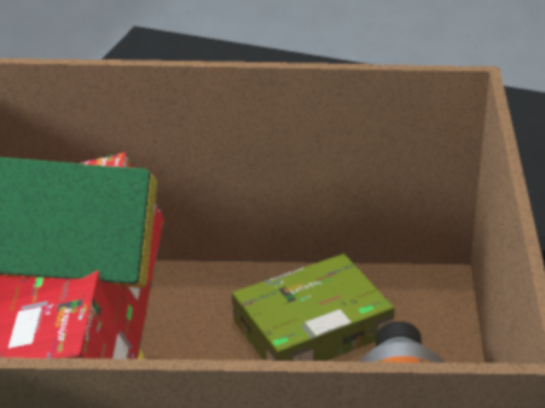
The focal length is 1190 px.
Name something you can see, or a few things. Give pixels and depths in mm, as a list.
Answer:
- sponge (57,221): 675 mm
- box (312,312): 812 mm

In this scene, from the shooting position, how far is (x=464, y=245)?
882 millimetres

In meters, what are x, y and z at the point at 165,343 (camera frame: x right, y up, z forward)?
(-0.073, -0.096, 0.829)

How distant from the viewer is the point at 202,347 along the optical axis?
2.706 ft

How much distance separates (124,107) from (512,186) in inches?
11.21

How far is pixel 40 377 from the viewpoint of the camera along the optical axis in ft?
1.879

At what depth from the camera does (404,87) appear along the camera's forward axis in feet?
2.645

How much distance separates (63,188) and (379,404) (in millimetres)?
224

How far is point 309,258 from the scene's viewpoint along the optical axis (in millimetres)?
896

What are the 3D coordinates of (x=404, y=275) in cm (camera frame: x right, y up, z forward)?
(9.9, -5.3, 88.4)

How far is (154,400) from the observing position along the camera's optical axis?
1.898 feet

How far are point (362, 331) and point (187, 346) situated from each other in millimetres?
121

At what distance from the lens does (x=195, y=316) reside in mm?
851

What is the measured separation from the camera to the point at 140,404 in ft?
1.904
